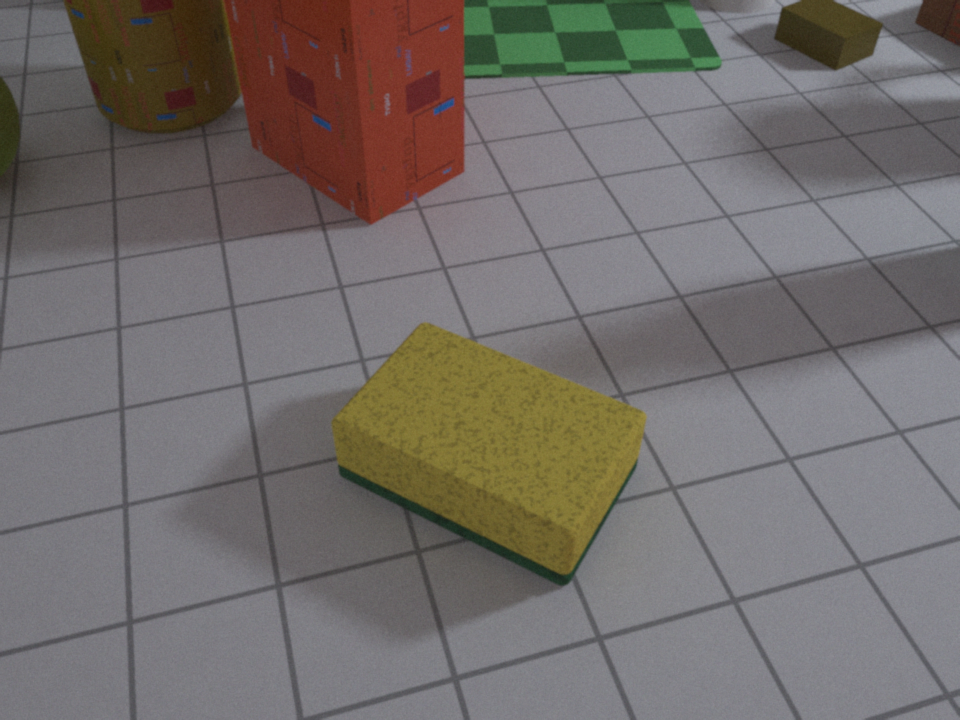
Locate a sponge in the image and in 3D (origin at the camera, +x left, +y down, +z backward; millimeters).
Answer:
(490, 449), at (-3, 30, -308)

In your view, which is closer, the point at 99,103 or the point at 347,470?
the point at 347,470

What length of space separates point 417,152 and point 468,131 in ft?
0.234

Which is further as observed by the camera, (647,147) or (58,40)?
(58,40)

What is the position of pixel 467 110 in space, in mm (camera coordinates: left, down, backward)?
(7, -139, -518)

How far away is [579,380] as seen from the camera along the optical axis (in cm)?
37.3

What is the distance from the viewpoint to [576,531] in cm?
28.8

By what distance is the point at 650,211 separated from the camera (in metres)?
0.453

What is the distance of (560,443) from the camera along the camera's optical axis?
31.0 centimetres

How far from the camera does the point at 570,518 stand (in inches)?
11.39

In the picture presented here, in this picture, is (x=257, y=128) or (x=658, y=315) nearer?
(x=658, y=315)

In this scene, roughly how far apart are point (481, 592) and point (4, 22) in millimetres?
505

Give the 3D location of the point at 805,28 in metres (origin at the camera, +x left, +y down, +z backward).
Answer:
(-0.196, -0.199, -0.558)

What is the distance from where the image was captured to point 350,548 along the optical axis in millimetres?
317

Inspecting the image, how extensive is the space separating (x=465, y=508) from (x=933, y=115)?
382mm

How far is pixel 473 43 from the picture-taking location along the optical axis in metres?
0.568

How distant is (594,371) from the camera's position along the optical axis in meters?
0.377

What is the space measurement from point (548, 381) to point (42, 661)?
187 millimetres
